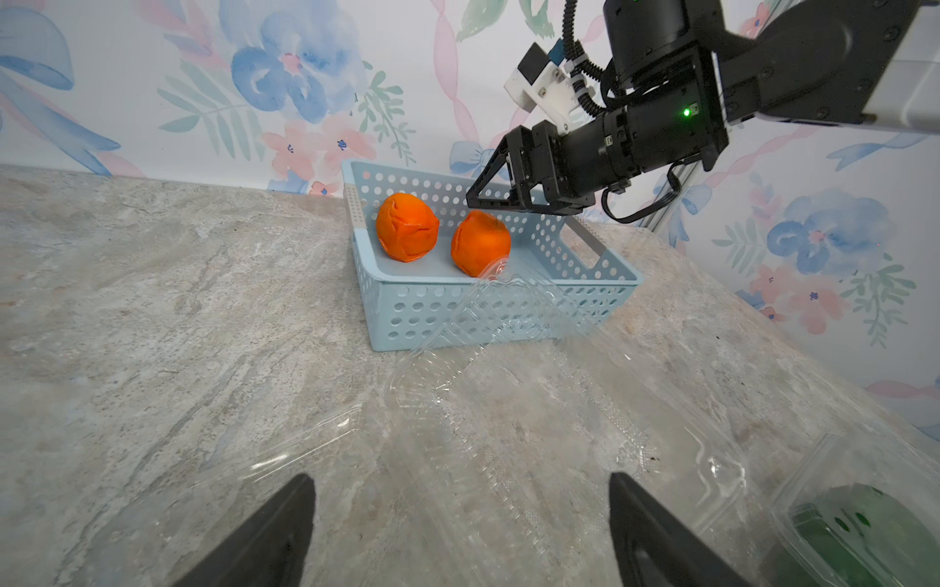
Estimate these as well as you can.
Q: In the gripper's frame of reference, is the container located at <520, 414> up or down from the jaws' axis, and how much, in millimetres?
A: Down 127 mm
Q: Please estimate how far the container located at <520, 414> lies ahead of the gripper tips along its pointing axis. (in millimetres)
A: ~151 mm
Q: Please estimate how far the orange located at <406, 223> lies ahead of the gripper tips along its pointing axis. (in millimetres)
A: ~297 mm
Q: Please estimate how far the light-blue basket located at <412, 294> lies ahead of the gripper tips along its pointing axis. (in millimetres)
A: ~167 mm
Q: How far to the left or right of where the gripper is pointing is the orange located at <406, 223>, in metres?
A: Left 0.063 m
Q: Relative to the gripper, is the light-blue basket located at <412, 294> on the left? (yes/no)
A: Yes
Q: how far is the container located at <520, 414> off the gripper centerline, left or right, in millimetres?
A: Right 49 mm
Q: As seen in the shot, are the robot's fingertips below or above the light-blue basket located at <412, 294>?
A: Below
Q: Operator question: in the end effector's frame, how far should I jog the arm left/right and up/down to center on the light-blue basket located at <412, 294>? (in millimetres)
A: Left 40 mm, down 26 mm
